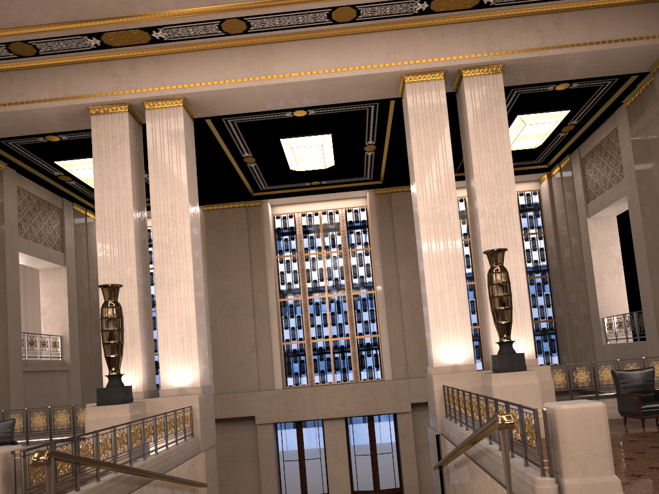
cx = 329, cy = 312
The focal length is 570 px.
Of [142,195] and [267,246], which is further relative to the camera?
[267,246]

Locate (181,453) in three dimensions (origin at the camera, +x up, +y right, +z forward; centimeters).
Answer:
(-214, -222, 854)

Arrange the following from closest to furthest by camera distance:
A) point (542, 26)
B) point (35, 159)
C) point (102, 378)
point (542, 26) → point (35, 159) → point (102, 378)

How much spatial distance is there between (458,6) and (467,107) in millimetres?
1676

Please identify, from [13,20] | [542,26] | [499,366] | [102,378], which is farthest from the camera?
[102,378]

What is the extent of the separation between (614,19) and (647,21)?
572mm

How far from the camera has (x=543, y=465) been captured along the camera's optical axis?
14.8ft

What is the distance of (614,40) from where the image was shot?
32.5ft

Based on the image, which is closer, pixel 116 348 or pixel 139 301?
pixel 116 348

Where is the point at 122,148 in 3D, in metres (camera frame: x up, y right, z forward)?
(2.99, -3.77, 10.33)

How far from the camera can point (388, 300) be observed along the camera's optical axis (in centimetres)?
1661

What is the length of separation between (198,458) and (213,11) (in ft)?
24.3

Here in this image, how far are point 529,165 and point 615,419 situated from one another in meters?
9.30

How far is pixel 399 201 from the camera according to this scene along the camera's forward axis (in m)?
16.8

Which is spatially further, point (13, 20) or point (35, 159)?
point (35, 159)

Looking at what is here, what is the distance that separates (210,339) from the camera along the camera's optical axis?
16800 mm

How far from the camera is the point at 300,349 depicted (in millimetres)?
17220

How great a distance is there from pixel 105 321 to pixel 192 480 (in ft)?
9.14

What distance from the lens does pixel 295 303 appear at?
1736 centimetres

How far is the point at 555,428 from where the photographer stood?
14.8ft

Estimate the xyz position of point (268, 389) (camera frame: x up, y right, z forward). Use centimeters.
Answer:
(-226, -179, 1655)

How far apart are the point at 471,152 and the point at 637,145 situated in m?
4.32

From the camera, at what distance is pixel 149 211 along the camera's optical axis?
1723 cm
